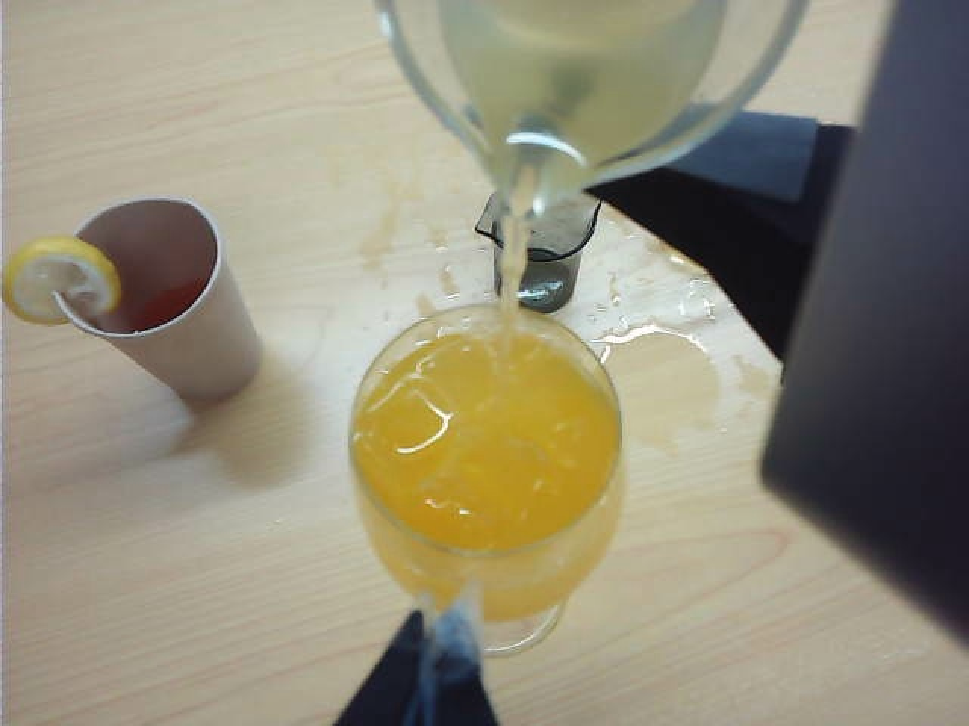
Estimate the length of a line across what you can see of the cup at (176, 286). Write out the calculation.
True span ≈ 7.0 cm
Edge pixels: (129, 356), (216, 228)
Span in the image = sqrt((216 - 129)^2 + (356 - 228)^2) = 155 px
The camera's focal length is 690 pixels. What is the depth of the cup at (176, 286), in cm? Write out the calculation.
Distance from the camera = focal length * true span / span in the image = 690 * 7.0 / 155 = 31.2 cm
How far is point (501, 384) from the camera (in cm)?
17.4
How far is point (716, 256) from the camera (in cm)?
12.0
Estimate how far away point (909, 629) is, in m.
0.33
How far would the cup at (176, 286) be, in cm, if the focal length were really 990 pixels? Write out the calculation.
Distance from the camera = focal length * true span / span in the image = 990 * 7.0 / 155 = 44.7 cm
